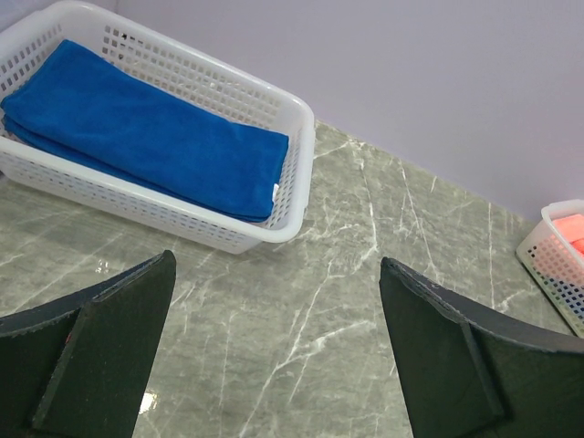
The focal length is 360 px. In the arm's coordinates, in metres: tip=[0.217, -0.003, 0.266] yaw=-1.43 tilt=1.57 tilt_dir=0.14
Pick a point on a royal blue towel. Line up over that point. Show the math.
Royal blue towel: at (82, 111)
Spot straight below the gripper: (171, 399)
Error right in the image: about -0.171 m
Error up in the image: about 0.267 m
Image right, in the arm's axes = (cos(yaw), sin(yaw)) = (cos(-1.43), sin(-1.43)) = (0.140, -0.990)
Image up, in the arm's axes = (-sin(yaw), cos(yaw)) = (0.990, 0.140)
Move = error right * image right + error up * image up = -0.171 * (0.140, -0.990) + 0.267 * (0.990, 0.140) = (0.240, 0.207) m
Goal = tip + move = (0.217, -0.003) + (0.240, 0.207) = (0.457, 0.204) m
Length of the move = sqrt(0.240^2 + 0.207^2) = 0.317 m
Lined up to begin with (within 0.02 m)? 0.317 >= 0.02, so no
